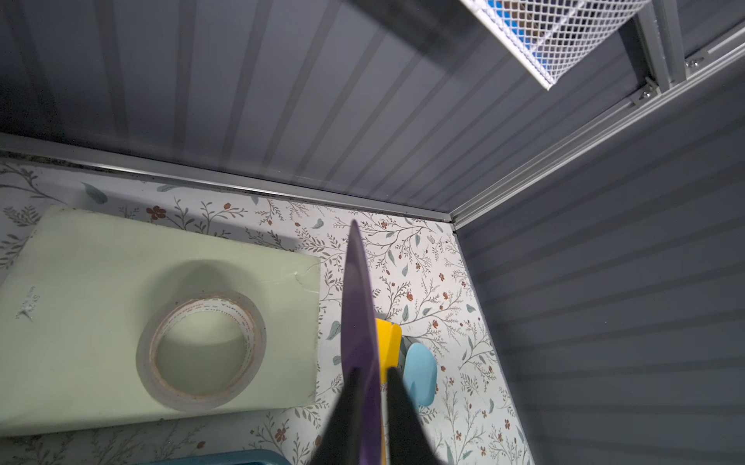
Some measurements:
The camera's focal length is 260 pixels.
### Which edge of the image, left or right, is the tape roll closer to than the gripper is?
left

### If the tape roll is towed to the right on screen, is it being pulled toward the purple blade?
yes

### If both were identical tools, which would look larger to this wrist camera, the purple blade or the tape roll?
the purple blade

### A rope from the camera is just long enough to reach the purple blade. Would it reach the tape roll too?
no

